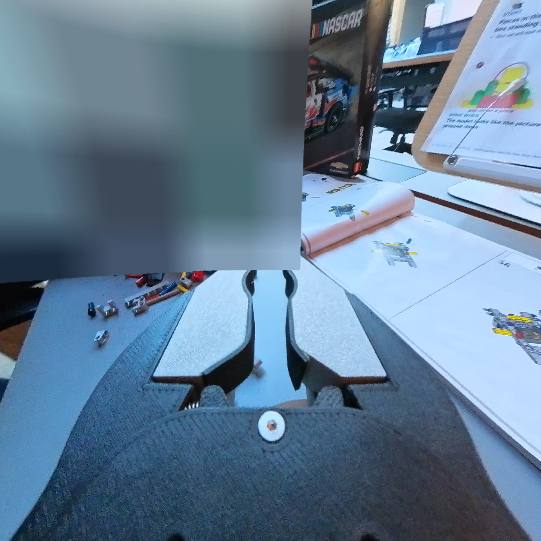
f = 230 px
**What distance is the dark box at pixel (339, 96) from the camera at? Answer in cm. No need to be exact.**
Approx. 41 centimetres

**Find the depth of the spot at pixel (193, 295). Answer in cm. No need to be exact.**
Approx. 9 centimetres

**How much distance separates the camera from the spot at pixel (458, 4)? Answer in cm. No need to be exact.**
Approx. 240 centimetres

**Give an estimate of the distance between the spot at pixel (458, 4) and the dark box at pixel (339, 96). Answer in cm. No need to be exact.**
Approx. 370 centimetres

**Report the depth value at the spot at pixel (412, 117). Answer in cm. No need to be exact.**
Approx. 196 centimetres

**Let me know whether the spot at pixel (318, 257) is farther from the camera than 23 centimetres.**
Yes

**Say whether the spot at pixel (472, 295) is located less than 10 centimetres from the camera that shot this.**
No

**i need the depth for the spot at pixel (457, 253)
Answer in cm. No need to be exact.**
Approx. 26 centimetres

